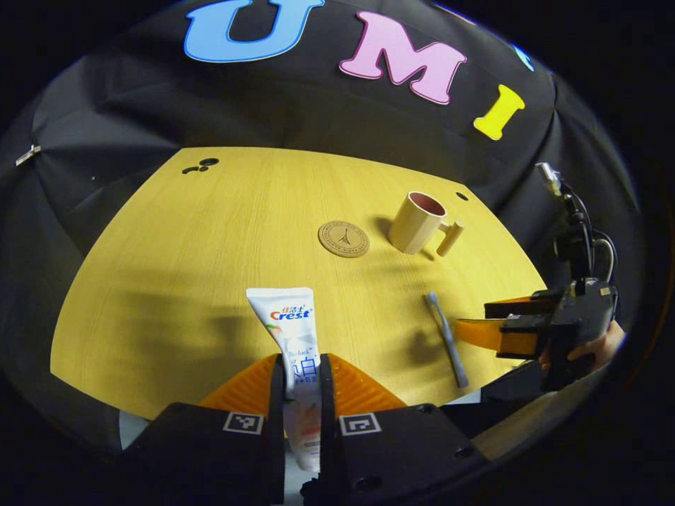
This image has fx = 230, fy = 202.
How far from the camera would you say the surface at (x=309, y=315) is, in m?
about 0.129 m
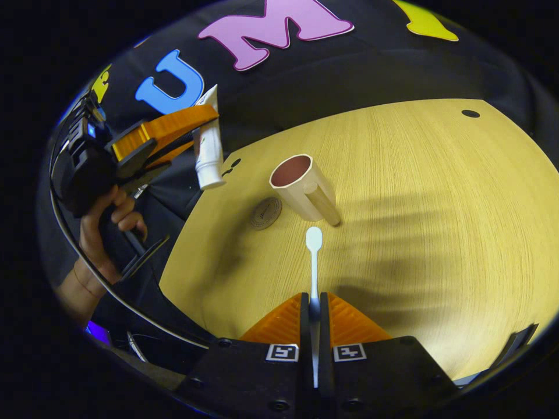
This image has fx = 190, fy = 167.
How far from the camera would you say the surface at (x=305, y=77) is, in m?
about 0.418 m
